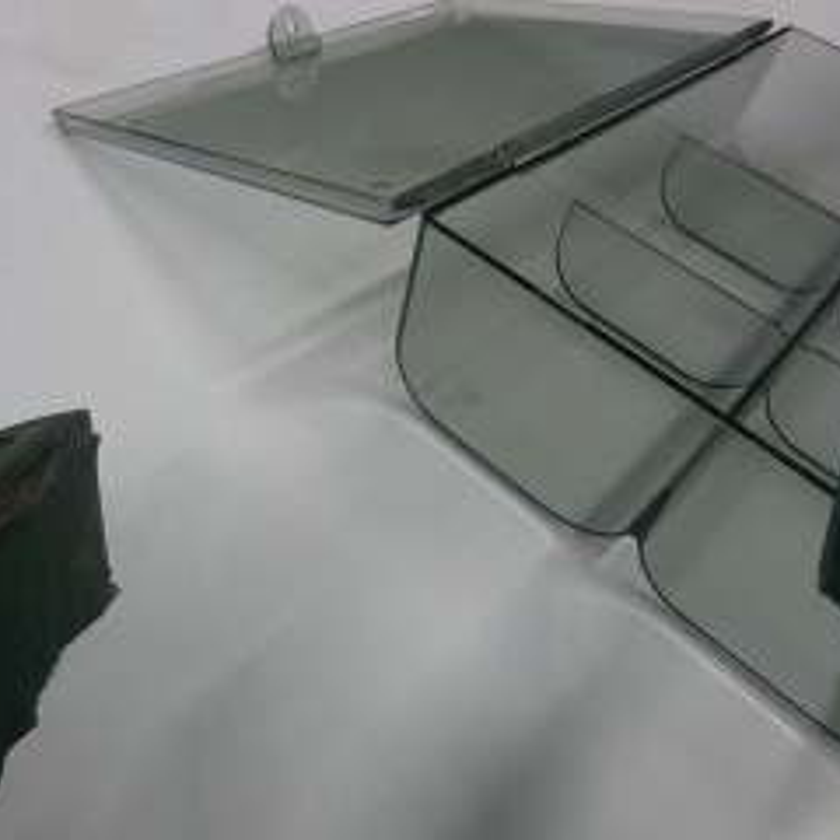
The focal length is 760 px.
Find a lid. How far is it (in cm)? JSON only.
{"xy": [369, 117], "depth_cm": 24.0}
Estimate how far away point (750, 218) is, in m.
0.236
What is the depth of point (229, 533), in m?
0.135
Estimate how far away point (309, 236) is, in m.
0.195
